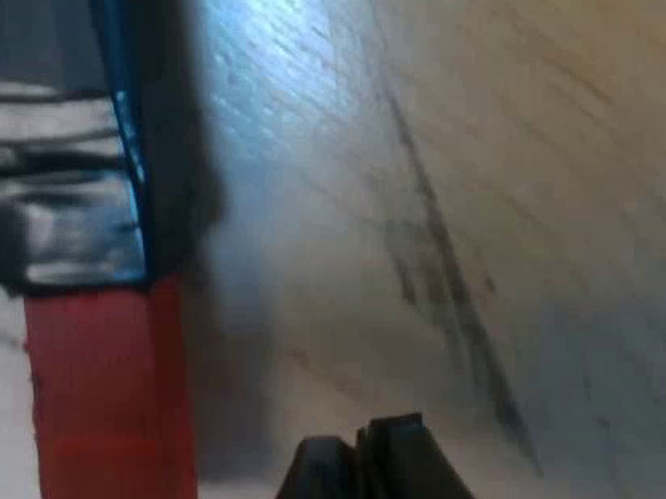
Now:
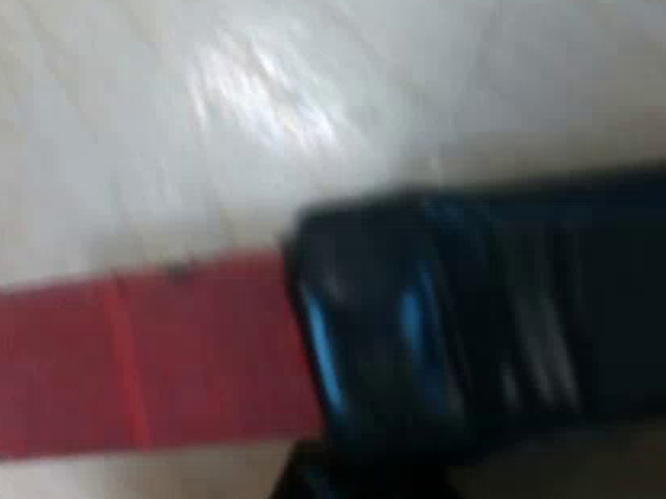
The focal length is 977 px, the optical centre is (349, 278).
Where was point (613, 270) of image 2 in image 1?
out of view
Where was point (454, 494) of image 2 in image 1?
on the gripper
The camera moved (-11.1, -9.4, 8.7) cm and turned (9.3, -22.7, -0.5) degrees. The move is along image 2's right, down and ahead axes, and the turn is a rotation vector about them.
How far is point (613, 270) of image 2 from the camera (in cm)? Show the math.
Same point in image 1: out of view, so can't triangulate
Depth ~ 9.1 cm
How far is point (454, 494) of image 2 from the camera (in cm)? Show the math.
Same point in image 1: it moves with the camera, so can't triangulate
Depth ~ 9.3 cm
